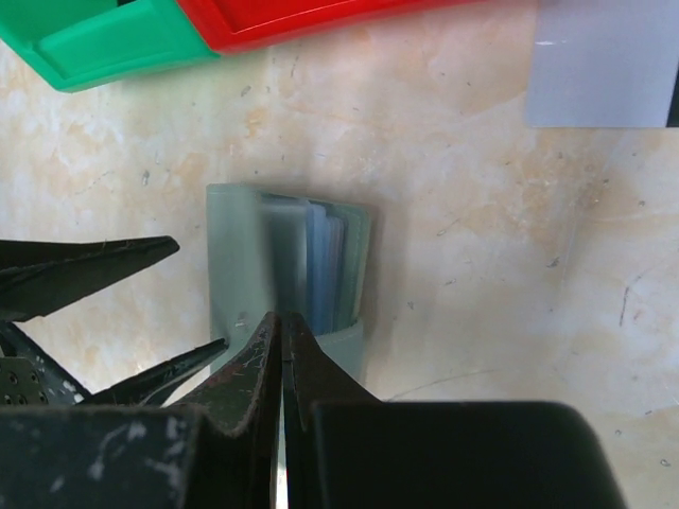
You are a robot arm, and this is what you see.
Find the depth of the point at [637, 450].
about 14.2 cm
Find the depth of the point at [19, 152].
about 32.6 cm
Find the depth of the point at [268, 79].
about 19.6 cm
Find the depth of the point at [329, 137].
about 18.5 cm
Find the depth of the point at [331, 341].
about 17.4 cm
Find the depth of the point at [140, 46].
about 18.3 cm
